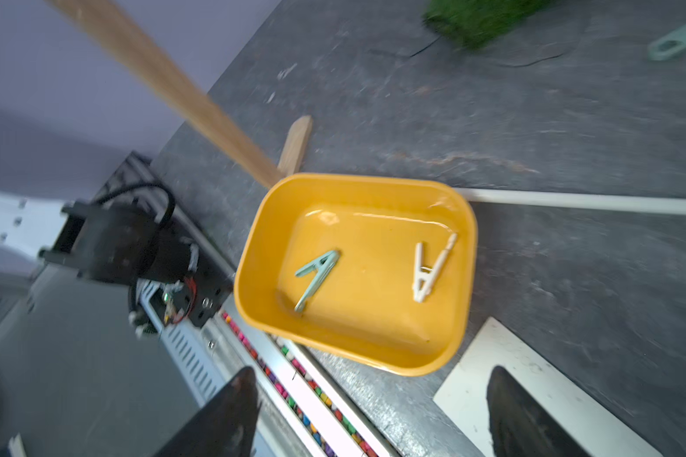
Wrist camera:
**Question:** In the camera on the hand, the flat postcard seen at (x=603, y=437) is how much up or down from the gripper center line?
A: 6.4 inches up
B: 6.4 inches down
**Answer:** B

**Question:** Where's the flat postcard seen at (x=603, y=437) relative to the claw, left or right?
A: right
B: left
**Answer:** A

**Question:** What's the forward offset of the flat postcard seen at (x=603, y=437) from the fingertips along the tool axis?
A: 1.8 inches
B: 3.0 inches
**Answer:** B

